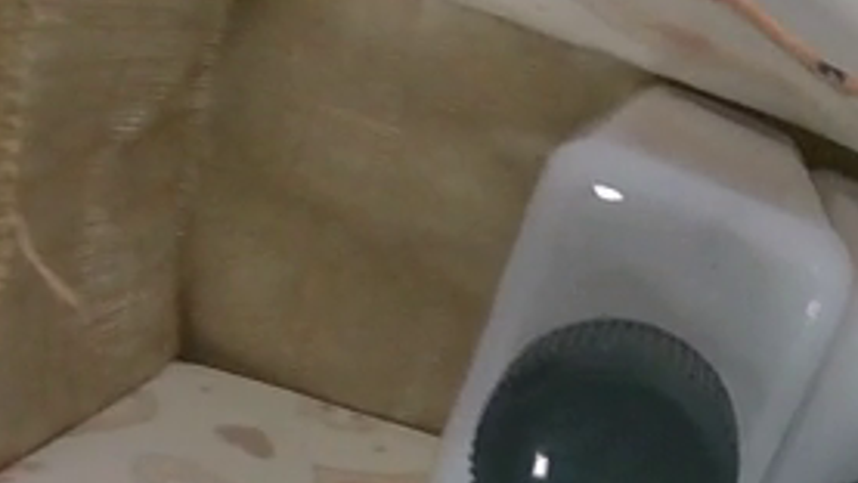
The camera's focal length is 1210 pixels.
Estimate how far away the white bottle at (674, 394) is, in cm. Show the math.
True span ~ 4.4 cm
Opposite edges: (491, 316), (779, 439)
Span in pixels = sqrt((779 - 491)**2 + (439 - 316)**2) = 313 px
Depth = focal length * true span / span in pixels = 1210 * 4.4 / 313 = 17.0 cm
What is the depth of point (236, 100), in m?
0.321
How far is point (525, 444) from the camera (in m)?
0.153
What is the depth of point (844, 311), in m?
0.165
